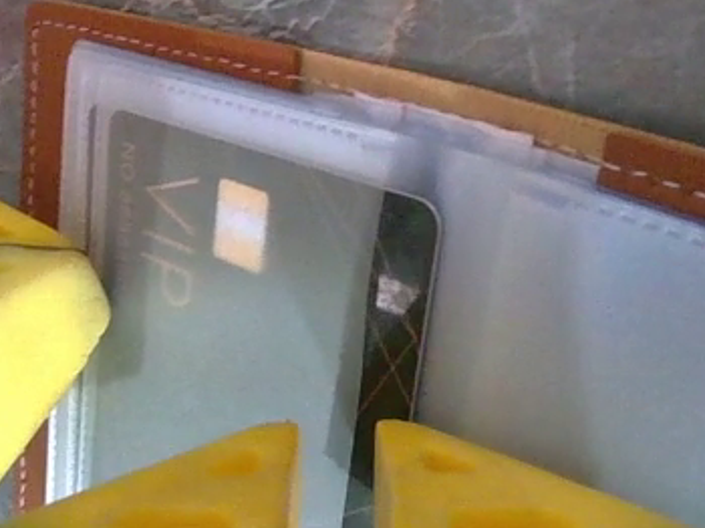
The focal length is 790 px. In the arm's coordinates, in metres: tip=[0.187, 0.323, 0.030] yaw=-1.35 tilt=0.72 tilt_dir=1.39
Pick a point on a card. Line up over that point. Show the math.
Card: at (232, 313)
Spot straight below the gripper: (379, 433)
Gap right in the image ≈ -0.026 m
Gap up in the image ≈ 0.009 m
Image right, in the arm's axes = (cos(yaw), sin(yaw)) = (cos(-1.35), sin(-1.35)) = (0.219, -0.976)
Image up, in the arm's axes = (-sin(yaw), cos(yaw)) = (0.976, 0.219)
Move = gap right × image right + gap up × image up = -0.026 × (0.219, -0.976) + 0.009 × (0.976, 0.219) = (0.003, 0.027) m
New position = tip + move = (0.187, 0.323) + (0.003, 0.027) = (0.190, 0.350) m
Distance to move = √(0.003² + 0.027²) = 0.027 m
Already lined up (within 0.02 m)? 0.027 ≥ 0.02, so no
